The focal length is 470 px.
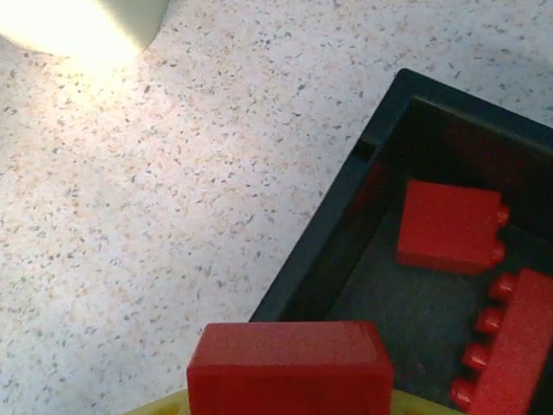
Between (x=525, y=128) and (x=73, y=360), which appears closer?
(x=525, y=128)

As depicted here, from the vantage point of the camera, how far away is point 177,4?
0.307m

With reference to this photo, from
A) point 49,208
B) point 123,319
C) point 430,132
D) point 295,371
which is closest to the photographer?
point 295,371

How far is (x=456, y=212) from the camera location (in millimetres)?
196

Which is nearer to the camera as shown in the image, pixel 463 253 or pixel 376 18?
pixel 463 253

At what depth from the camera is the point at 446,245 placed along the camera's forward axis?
194 millimetres

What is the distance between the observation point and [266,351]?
0.225ft

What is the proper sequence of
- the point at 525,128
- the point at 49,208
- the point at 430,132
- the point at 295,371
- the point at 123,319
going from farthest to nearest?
the point at 49,208 → the point at 123,319 → the point at 430,132 → the point at 525,128 → the point at 295,371

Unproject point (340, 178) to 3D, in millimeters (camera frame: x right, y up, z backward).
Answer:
(23, 10, -166)

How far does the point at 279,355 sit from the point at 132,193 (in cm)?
22.7

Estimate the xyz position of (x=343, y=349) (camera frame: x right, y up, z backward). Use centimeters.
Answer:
(1.0, -2.1, -6.9)

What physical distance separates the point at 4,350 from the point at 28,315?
24 mm

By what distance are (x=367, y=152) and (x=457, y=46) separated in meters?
0.128

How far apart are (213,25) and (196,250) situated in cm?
14.0

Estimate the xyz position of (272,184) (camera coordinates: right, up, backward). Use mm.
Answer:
(-2, 12, -257)

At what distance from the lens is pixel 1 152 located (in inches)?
12.11

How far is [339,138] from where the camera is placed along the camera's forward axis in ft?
0.838

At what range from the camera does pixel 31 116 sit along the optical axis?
0.310 m

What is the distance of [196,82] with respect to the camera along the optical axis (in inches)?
11.29

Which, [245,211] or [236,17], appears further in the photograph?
[236,17]

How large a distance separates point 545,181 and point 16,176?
29.2 cm

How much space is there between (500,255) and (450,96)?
0.071m

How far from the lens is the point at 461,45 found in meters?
0.254
